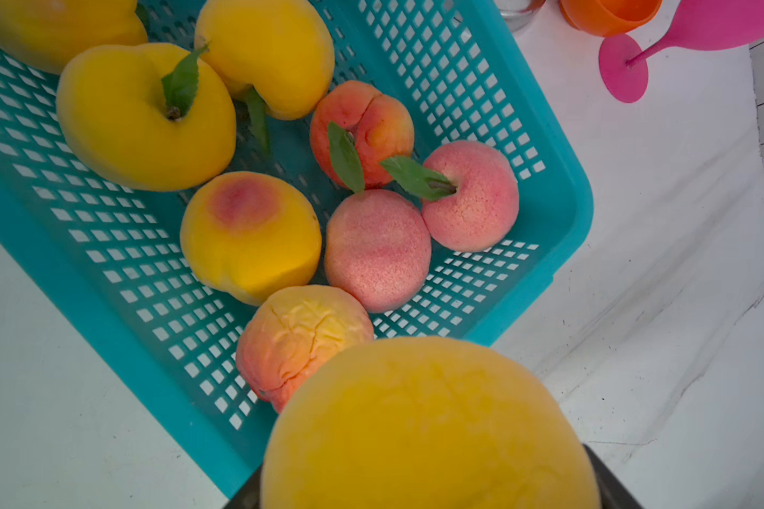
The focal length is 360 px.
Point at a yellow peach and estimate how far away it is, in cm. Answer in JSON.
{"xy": [252, 233], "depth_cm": 19.6}
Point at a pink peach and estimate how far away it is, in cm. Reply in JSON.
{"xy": [471, 219], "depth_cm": 23.2}
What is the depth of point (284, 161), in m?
0.269
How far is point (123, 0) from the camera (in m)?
0.195
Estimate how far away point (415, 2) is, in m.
0.250
